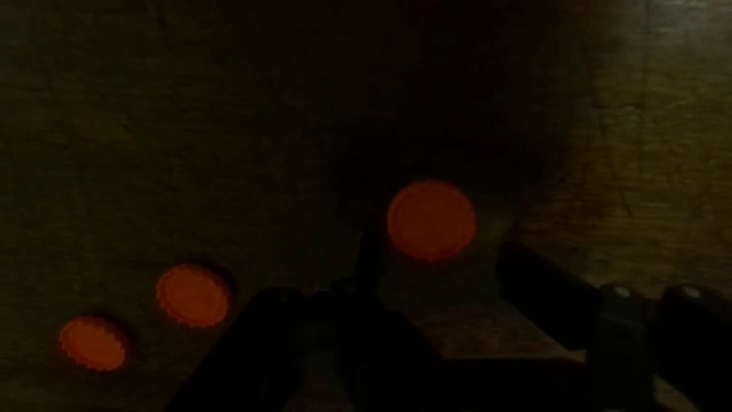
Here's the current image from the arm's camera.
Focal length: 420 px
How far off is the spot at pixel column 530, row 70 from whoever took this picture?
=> 12.7 cm
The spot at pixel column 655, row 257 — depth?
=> 15.3 cm
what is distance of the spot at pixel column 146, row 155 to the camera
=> 15.8 cm
